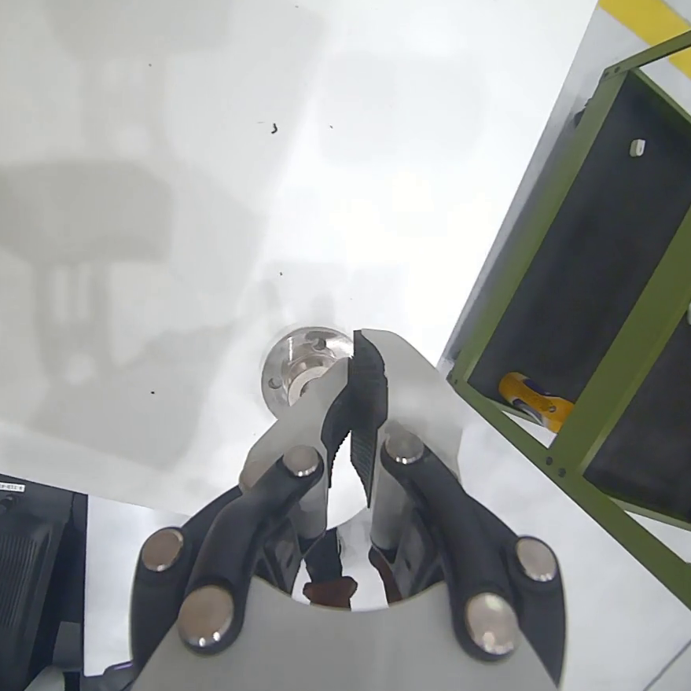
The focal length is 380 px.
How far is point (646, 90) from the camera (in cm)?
61.9
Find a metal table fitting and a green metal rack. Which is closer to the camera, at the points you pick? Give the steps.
Metal table fitting: at (307, 369), depth ≈ 18.0 cm
Green metal rack: at (664, 298), depth ≈ 41.3 cm
Compare the depths: 18.0 < 41.3
Answer: metal table fitting
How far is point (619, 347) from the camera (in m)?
0.45
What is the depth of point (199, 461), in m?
0.20
